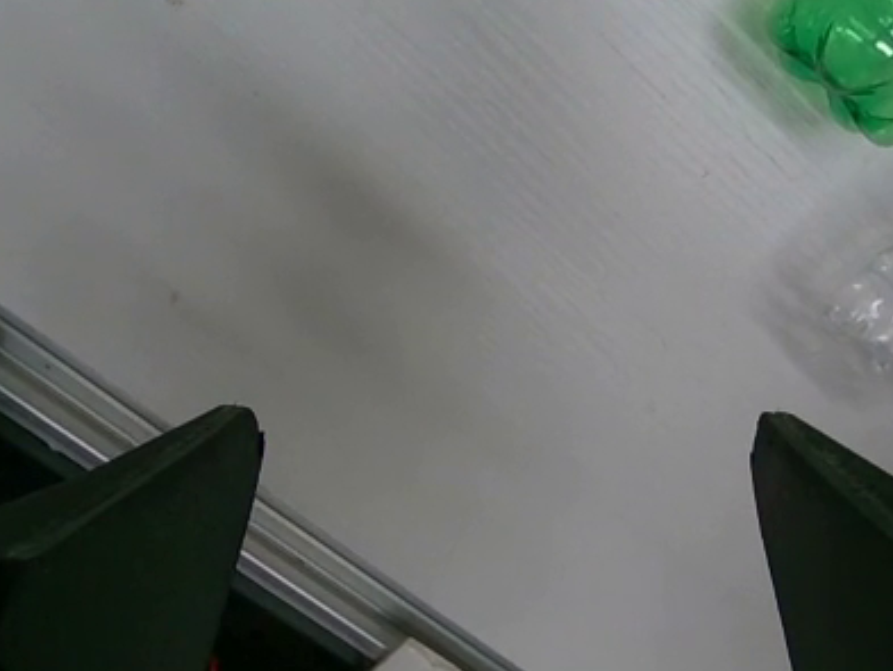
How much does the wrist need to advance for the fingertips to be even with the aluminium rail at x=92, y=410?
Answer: 11.4 cm
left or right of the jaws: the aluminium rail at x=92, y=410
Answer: Left
